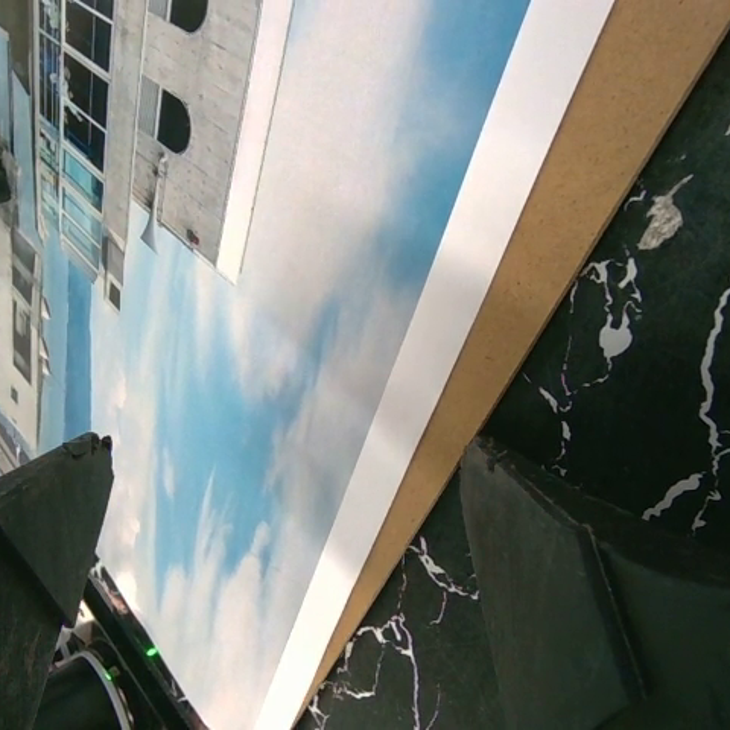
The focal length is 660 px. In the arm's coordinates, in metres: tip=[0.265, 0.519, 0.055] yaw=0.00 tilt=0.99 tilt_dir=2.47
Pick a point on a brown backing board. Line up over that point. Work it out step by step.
Brown backing board: pixel (662, 34)
Going straight down, the gripper lands at: (377, 414)
Gap right in the image ≈ 0.058 m
Gap up in the image ≈ 0.082 m
Image right, in the arm's axes = (cos(yaw), sin(yaw)) = (cos(0.00), sin(0.00)) = (1.000, 0.000)
Image up, in the arm's axes = (-sin(yaw), cos(yaw)) = (0.000, 1.000)
Move = gap right × image right + gap up × image up = 0.058 × (1.000, 0.000) + 0.082 × (0.000, 1.000) = (0.058, 0.082) m
Target = tip + move = (0.265, 0.519) + (0.058, 0.082) = (0.323, 0.601) m
Distance to move = √(0.058² + 0.082²) = 0.100 m
Lined up before moving (within 0.02 m)? 0.100 ≥ 0.02, so no
